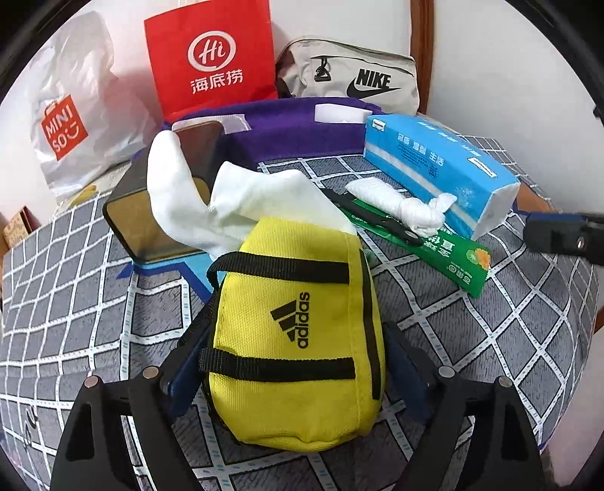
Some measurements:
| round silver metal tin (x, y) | round silver metal tin not found |
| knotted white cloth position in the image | (400, 208) |
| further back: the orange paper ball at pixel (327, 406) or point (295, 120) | orange paper ball not found |
